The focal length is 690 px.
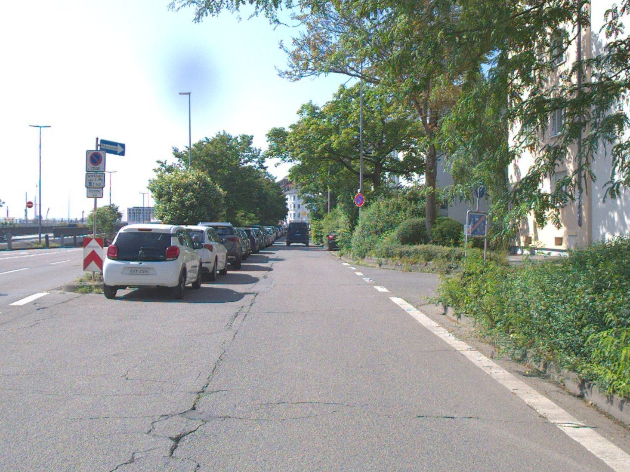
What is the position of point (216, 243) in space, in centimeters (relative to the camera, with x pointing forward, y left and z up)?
(1957, 277, -19)

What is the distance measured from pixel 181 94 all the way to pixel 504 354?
42.9 metres

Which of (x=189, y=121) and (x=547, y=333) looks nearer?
(x=547, y=333)

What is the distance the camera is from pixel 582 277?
712 cm

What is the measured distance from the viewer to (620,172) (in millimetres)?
6578

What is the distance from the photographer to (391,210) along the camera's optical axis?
102 feet

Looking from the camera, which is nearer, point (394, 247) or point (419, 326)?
point (419, 326)

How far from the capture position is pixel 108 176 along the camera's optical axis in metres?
16.4

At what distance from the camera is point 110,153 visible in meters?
16.7

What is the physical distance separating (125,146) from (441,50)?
8.93 m

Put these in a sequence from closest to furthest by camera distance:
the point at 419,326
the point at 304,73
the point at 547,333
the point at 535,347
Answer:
the point at 547,333
the point at 535,347
the point at 419,326
the point at 304,73

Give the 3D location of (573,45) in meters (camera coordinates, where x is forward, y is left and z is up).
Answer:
(8.29, -3.10, 2.18)

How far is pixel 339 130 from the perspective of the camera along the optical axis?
38383 mm

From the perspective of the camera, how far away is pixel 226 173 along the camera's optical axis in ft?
162

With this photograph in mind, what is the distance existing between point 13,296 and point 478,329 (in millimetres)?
9735

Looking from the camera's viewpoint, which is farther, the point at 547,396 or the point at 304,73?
the point at 304,73

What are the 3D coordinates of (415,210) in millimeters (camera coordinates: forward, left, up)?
(31342, -4525, 1109)

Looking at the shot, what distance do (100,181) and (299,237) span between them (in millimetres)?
40652

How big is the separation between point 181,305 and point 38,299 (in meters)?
3.04

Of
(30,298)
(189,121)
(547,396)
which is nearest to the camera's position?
(547,396)

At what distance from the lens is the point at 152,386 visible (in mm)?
6652

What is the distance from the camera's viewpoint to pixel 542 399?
6.20 meters

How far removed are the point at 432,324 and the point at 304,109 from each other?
101 ft
